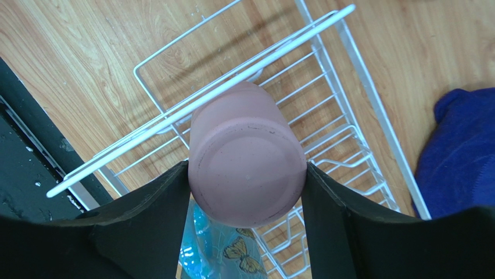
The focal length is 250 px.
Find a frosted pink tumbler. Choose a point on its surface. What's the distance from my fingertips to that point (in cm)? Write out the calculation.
Where the fingertips would meet: pixel (243, 167), depth ≈ 14.9 cm
Frosted pink tumbler: pixel (246, 156), depth ≈ 12.0 cm
Ahead = object depth − fingertip depth = 12.0 − 14.9 = -2.9 cm
Right of the fingertips ≈ 0.2 cm
Down from the fingertips ≈ -0.9 cm
Distance = √(ahead² + right² + down²) = √((-2.9)² + 0.2² + (-0.9)²) = 3.0 cm
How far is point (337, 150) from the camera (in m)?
0.346
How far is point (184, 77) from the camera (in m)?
0.297
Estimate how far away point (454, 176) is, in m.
0.368
